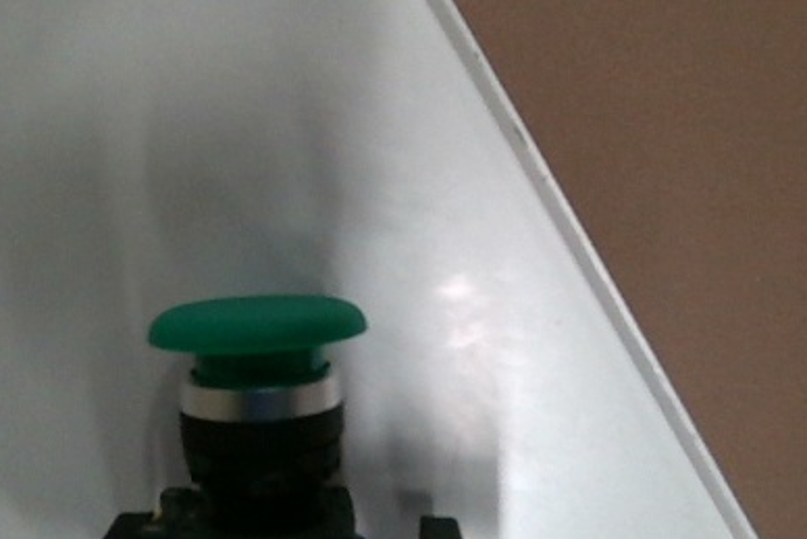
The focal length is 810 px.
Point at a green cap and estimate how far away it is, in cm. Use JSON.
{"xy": [250, 342], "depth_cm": 14.0}
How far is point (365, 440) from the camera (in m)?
0.175
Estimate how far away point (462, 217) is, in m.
0.175
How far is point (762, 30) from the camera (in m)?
0.242
